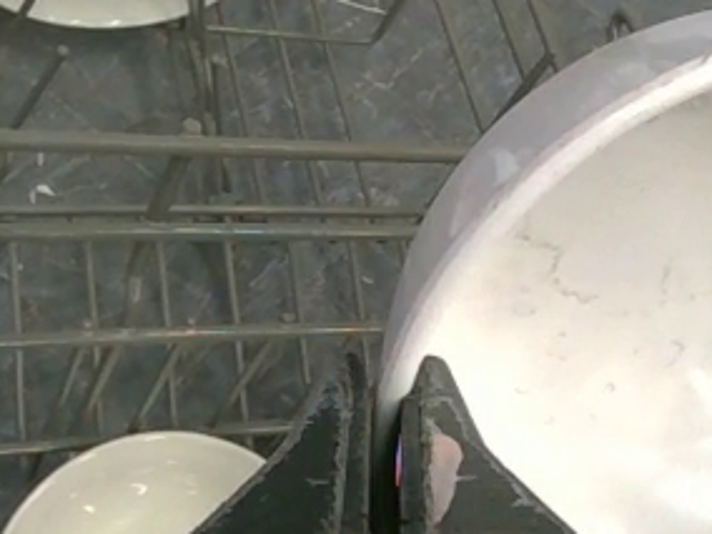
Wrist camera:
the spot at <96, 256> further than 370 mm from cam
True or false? true
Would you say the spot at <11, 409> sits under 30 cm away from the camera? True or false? false
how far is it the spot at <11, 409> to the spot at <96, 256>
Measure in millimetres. approx. 82 mm
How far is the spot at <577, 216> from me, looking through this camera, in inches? approx. 6.6 in
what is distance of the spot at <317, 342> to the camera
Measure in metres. approx. 0.514 m
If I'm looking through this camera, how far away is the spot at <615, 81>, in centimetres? approx. 12.5 cm
